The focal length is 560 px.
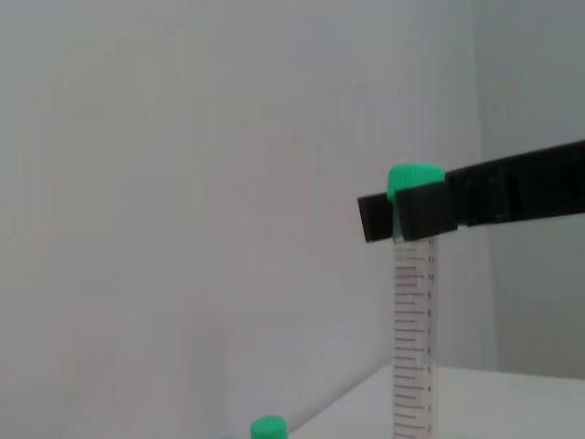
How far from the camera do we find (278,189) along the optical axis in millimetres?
502

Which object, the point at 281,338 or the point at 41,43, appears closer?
the point at 41,43

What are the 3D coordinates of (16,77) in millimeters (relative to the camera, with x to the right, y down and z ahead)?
(-161, -86, 335)

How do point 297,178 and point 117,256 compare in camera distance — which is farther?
point 297,178

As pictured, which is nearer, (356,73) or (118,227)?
(118,227)

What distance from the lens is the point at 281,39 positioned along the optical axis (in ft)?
1.676

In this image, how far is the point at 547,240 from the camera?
0.763 m

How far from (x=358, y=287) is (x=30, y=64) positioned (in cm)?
37.8

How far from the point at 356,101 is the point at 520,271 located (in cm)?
37.4

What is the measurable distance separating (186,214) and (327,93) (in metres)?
0.219

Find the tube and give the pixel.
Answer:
(413,301)

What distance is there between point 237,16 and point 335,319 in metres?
0.299

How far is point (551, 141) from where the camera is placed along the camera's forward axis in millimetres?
732

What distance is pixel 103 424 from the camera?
37.1cm

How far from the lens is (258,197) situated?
0.482 meters

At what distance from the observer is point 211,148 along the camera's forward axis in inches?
17.52

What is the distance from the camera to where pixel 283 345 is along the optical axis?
1.643 feet

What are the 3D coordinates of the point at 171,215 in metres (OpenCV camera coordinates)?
(-0.085, -0.005, 0.413)
